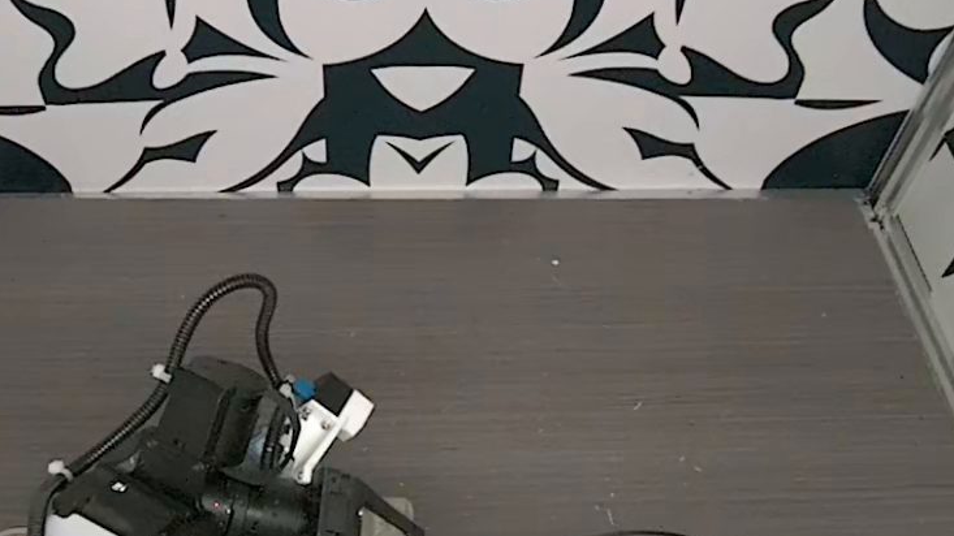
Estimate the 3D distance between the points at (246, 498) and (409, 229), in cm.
61.2
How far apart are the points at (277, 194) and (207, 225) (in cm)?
10.5
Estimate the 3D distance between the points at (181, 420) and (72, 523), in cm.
9.8
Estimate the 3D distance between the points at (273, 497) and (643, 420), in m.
0.488
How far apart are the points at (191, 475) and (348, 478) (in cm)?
12.2
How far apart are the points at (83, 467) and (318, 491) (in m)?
0.161
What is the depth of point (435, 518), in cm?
95.9
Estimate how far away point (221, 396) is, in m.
0.639
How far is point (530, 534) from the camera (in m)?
0.948
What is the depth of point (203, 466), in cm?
63.8
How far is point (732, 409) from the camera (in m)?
1.047
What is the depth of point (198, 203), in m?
1.256
